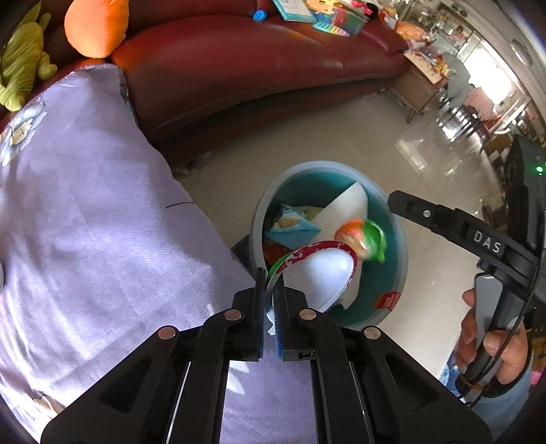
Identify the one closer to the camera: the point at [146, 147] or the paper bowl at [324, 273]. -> The paper bowl at [324, 273].
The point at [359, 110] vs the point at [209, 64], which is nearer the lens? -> The point at [209, 64].
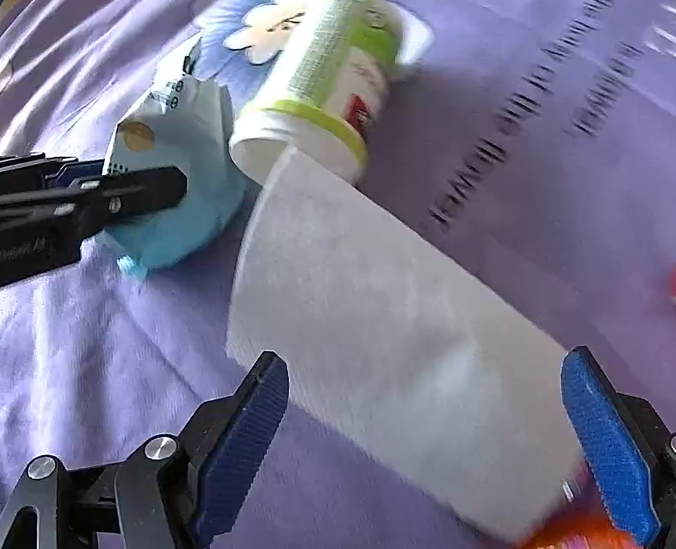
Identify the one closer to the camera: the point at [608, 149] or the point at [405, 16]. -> The point at [608, 149].
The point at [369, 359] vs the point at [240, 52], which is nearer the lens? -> The point at [369, 359].
